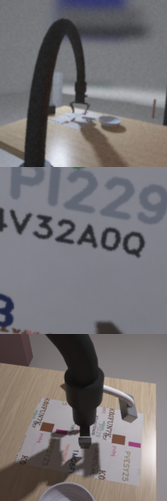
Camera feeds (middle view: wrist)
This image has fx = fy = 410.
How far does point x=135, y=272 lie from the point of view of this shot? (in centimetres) 12.4cm.
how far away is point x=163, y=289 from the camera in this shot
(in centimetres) 12.6cm.
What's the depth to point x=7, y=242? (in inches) 4.9in.
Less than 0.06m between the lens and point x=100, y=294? No.
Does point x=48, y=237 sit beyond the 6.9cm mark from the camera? Yes.
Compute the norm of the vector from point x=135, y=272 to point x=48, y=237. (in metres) 0.027m.
